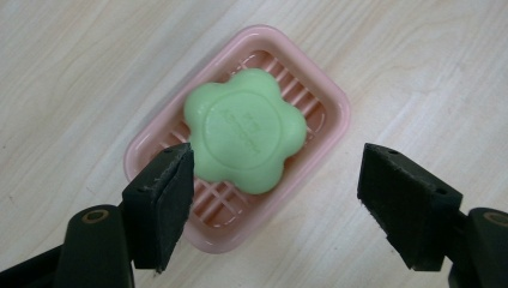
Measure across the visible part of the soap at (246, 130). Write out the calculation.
Actual span ~ 6.1 cm
Endpoints: (236, 75), (259, 193)
Span in the image = sqrt((259 - 236)**2 + (193 - 75)**2) = 120 px
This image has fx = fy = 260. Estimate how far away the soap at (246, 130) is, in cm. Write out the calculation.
Distance = focal length * actual span / span in the image = 260 * 6.1 / 120 = 13.2 cm
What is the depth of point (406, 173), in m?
0.074
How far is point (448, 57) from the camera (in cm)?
18.3
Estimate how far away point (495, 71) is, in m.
0.184
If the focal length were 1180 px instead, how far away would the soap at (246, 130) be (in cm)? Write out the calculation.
Distance = focal length * actual span / span in the image = 1180 * 6.1 / 120 = 60.0 cm
